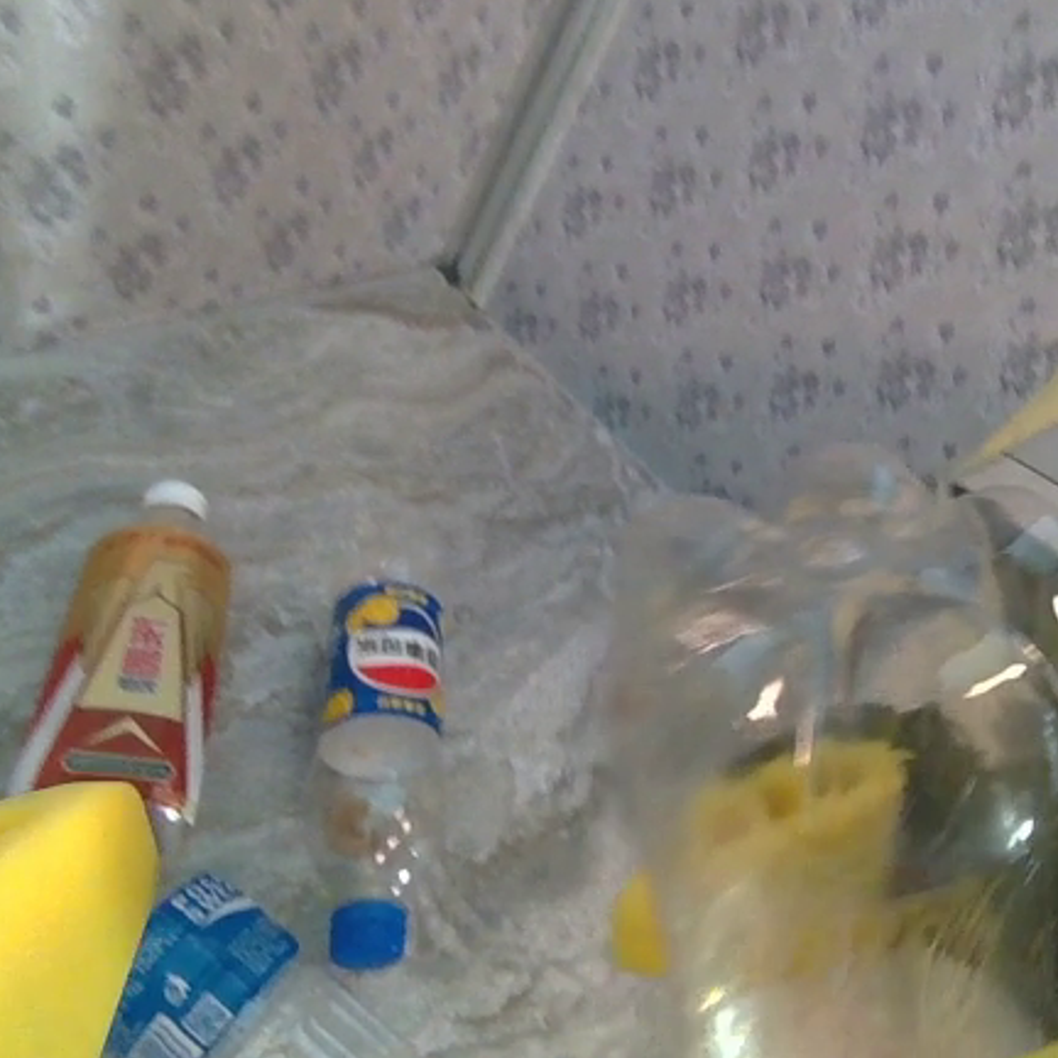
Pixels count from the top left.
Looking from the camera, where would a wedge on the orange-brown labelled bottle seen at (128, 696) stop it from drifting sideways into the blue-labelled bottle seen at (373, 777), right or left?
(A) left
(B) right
B
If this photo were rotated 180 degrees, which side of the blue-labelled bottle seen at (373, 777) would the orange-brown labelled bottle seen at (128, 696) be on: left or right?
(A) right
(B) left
A
